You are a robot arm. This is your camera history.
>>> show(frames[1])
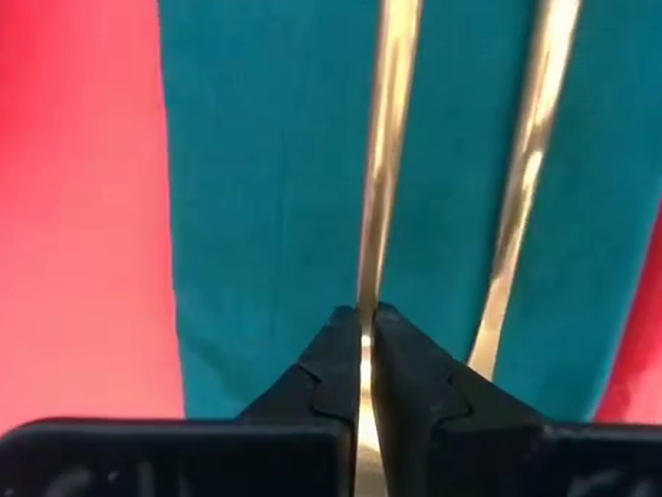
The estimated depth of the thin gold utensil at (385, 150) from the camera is twelve centimetres.
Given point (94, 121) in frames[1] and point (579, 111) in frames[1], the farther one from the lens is point (94, 121) in frames[1].
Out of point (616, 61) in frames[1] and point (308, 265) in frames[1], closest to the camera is point (616, 61) in frames[1].
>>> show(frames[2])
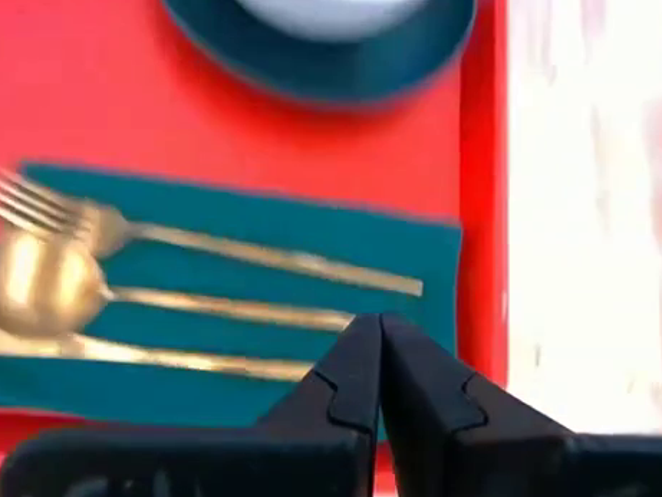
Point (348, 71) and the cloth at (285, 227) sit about ten centimetres from each other.
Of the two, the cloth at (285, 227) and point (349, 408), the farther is the cloth at (285, 227).
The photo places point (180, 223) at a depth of twenty-four centimetres.
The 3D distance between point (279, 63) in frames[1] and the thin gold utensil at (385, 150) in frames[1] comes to three centimetres.
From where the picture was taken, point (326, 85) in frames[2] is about twenty-five centimetres away.
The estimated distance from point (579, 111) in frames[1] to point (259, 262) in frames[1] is nine centimetres.
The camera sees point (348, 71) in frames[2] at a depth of twenty-seven centimetres.
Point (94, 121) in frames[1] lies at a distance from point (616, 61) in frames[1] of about fourteen centimetres.
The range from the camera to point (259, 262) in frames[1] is fourteen centimetres.
